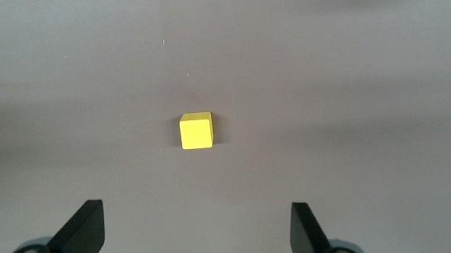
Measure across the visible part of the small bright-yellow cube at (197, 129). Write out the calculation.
Actual size ≈ 5.1 cm
Edges: (181, 131), (212, 129)
Size in pixels = √((212 − 181)² + (131 − 129)²) = 31 px
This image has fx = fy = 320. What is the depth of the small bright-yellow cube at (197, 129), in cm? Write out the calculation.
Distance = focal length × actual size / size in pixels = 320 × 5.1 / 31 = 52.6 cm
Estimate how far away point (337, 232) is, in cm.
60.7
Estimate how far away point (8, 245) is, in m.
0.632
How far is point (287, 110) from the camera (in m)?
0.556
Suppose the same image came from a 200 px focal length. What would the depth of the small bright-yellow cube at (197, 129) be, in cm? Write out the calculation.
Distance = focal length × actual size / size in pixels = 200 × 5.1 / 31 = 32.9 cm
